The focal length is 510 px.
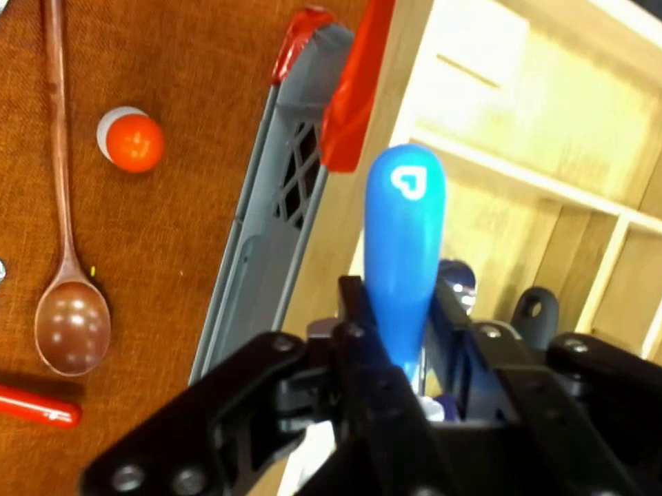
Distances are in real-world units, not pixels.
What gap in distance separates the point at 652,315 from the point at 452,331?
236mm

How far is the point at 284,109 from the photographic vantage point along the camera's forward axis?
32.6 centimetres

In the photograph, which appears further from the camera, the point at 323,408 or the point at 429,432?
the point at 323,408

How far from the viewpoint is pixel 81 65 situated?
0.288 metres

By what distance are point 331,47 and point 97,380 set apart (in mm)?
265

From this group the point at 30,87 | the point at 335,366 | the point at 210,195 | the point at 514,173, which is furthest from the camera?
the point at 210,195

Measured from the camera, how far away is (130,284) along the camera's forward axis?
33.0 centimetres

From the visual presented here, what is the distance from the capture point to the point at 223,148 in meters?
0.339

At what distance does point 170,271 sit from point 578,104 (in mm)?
271

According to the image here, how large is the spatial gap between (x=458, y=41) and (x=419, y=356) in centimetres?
15.7

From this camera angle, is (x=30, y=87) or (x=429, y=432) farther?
(x=30, y=87)

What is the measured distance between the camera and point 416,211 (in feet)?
0.464

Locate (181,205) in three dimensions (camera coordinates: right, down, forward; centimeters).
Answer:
(-10.1, -2.8, 33.4)

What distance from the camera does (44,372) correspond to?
319mm

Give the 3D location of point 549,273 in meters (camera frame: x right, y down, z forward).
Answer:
(0.129, 0.015, 0.307)

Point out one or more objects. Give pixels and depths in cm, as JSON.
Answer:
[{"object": "wooden spoon", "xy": [72, 326], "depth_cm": 30.7}, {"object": "orange ball", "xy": [136, 142], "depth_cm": 26.3}, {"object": "grey crate", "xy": [277, 220], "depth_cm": 31.2}]

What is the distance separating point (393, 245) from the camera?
0.145 m

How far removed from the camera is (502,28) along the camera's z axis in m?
0.251
